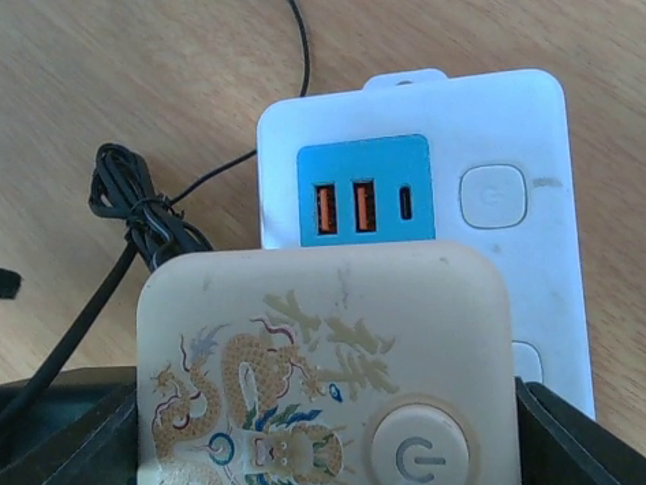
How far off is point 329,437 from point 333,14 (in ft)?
0.446

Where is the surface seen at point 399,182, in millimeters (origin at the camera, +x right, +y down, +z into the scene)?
(19, -15, 131)

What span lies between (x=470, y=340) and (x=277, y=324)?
0.093 ft

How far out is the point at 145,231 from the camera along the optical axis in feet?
0.490

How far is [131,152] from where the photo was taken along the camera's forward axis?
17.2 centimetres

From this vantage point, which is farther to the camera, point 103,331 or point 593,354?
point 103,331

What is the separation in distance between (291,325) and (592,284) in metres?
0.103

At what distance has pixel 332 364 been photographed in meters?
0.080

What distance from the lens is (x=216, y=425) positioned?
82 millimetres

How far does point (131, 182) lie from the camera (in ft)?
0.517

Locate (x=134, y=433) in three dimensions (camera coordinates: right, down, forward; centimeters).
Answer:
(-2.9, 3.0, 8.5)

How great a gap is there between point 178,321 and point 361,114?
0.075 meters

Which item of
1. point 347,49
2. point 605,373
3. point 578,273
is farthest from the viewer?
point 347,49

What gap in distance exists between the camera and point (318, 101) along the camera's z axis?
13.8cm

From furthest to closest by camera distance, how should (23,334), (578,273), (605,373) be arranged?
(23,334) → (605,373) → (578,273)

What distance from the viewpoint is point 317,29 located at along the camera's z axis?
0.559ft

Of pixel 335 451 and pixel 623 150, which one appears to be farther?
pixel 623 150

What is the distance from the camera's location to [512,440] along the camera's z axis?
0.078m

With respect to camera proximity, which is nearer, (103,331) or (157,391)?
(157,391)

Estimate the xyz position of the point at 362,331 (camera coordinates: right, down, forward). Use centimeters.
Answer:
(0.6, 1.3, 8.0)

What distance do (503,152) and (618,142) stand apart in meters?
0.046

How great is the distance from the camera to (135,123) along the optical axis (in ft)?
0.607

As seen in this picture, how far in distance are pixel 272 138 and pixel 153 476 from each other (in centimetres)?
8.6
